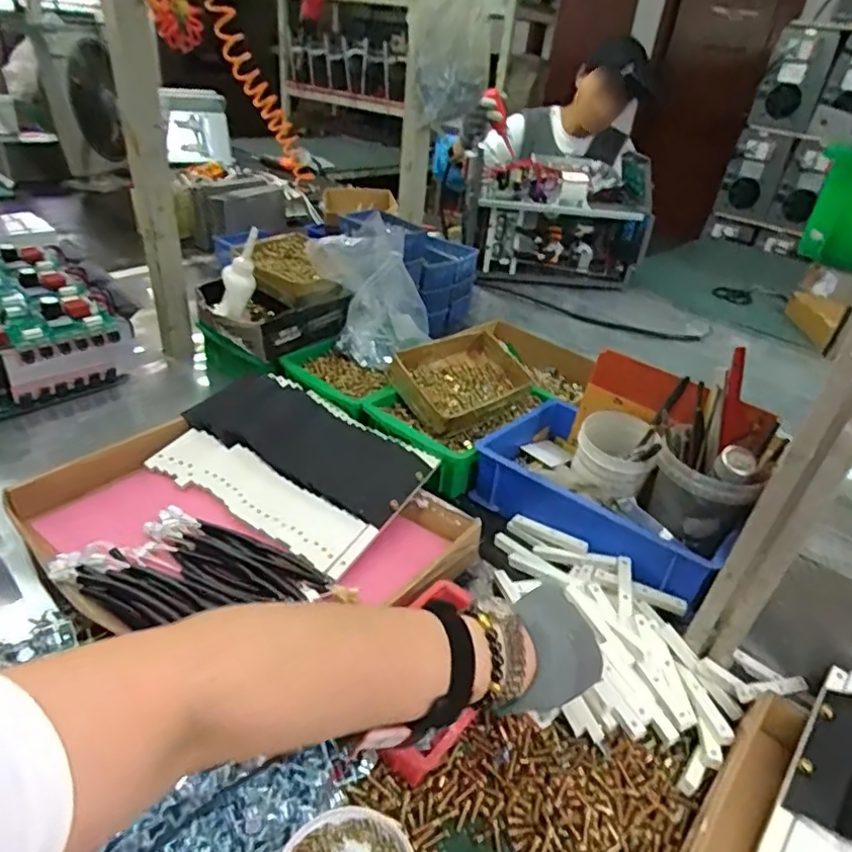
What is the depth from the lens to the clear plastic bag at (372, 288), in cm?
91.1
